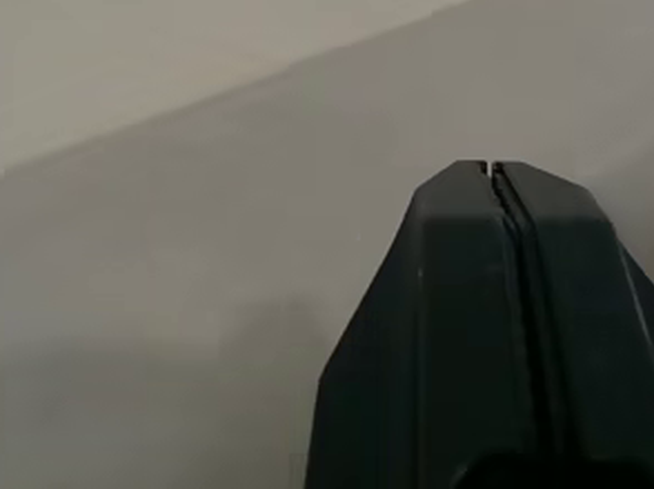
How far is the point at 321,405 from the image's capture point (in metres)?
0.066

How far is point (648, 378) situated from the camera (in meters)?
0.062

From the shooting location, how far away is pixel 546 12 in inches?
11.01

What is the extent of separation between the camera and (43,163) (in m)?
0.198

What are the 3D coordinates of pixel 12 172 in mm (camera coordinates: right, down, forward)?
(-67, -16, 196)

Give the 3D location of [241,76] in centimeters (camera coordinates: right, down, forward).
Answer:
(-2.2, -4.4, 22.9)

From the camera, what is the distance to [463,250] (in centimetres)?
7.2

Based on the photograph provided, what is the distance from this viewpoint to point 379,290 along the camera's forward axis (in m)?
0.073

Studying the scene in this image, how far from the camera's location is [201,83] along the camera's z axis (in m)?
0.225

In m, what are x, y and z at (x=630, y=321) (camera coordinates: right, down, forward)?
(0.023, 0.006, 0.066)

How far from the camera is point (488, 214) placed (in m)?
0.076

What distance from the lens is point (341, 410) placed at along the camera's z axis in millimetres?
65
